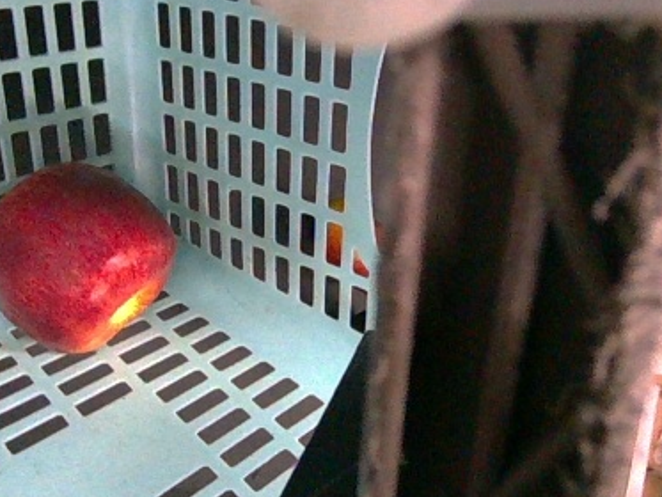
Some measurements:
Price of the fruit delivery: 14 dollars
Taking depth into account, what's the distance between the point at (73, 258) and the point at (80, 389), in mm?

60

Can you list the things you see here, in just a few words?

Red apple, pale blue plastic basket, dark blurry gripper parts

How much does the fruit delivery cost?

The fruit delivery costs 14 dollars.

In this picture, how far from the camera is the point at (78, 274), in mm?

277

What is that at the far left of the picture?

It is a red apple with a small yellow patch.

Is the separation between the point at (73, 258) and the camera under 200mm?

nope

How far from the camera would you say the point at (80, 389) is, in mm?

299

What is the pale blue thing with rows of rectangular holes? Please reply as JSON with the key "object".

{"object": "plastic basket"}

